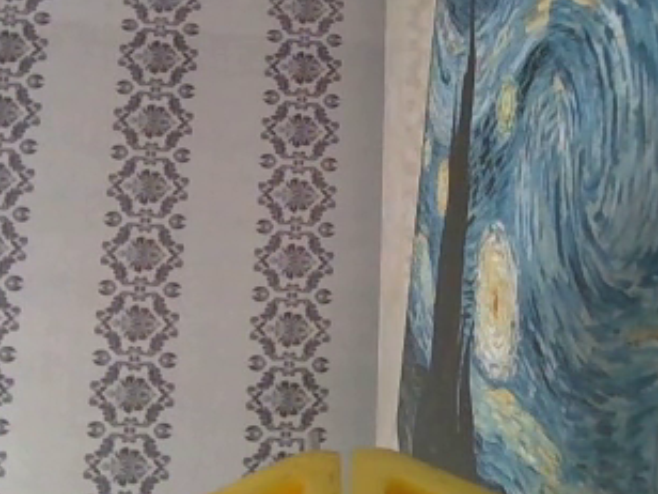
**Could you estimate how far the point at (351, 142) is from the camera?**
approximately 76.7 centimetres

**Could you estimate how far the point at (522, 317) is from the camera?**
approximately 11.7 centimetres

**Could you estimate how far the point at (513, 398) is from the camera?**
approximately 11.9 centimetres

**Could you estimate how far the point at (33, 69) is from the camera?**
approximately 74.9 centimetres

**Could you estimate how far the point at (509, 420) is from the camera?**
approximately 12.0 centimetres

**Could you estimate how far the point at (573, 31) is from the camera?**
approximately 10.6 centimetres

